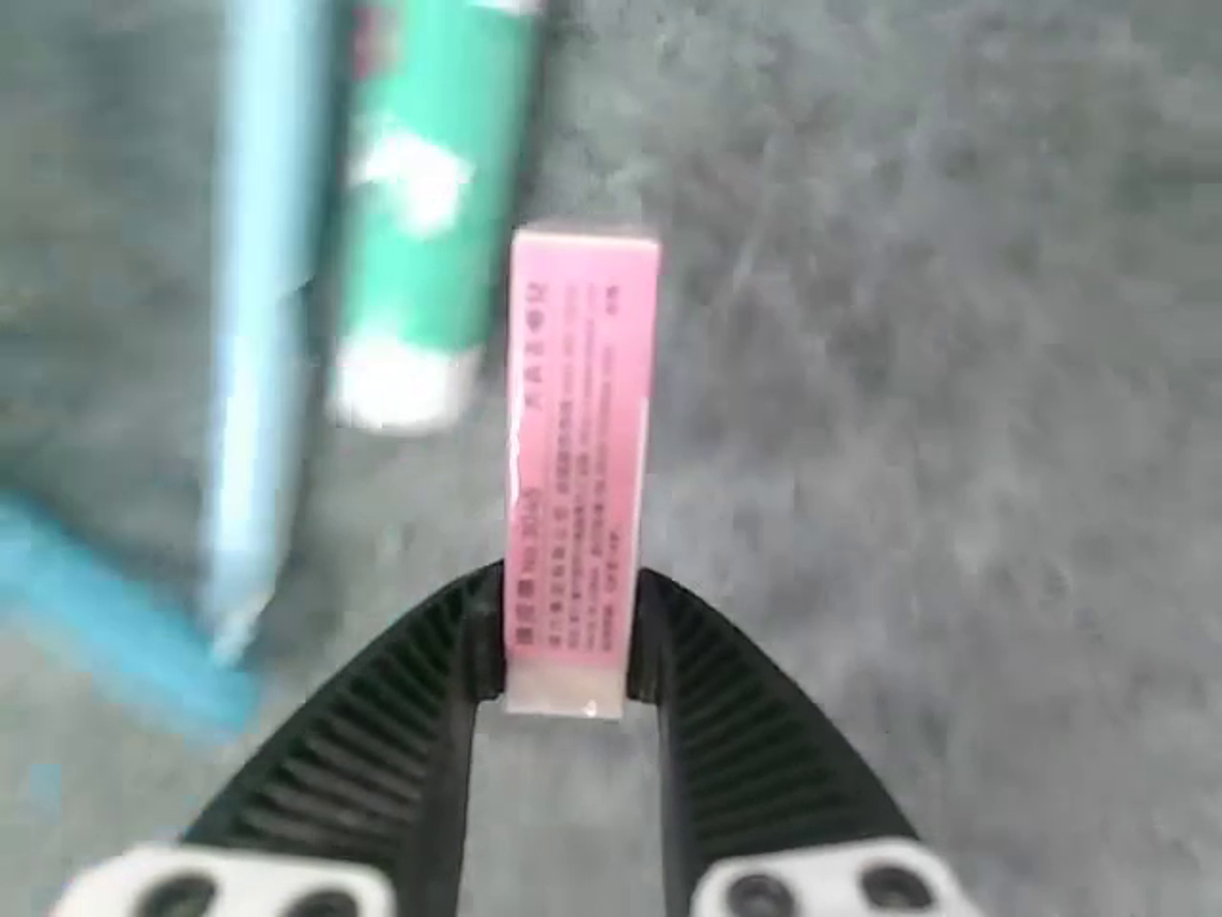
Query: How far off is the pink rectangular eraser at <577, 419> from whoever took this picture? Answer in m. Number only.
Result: 0.104
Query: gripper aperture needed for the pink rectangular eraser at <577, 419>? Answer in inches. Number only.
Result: 0.7
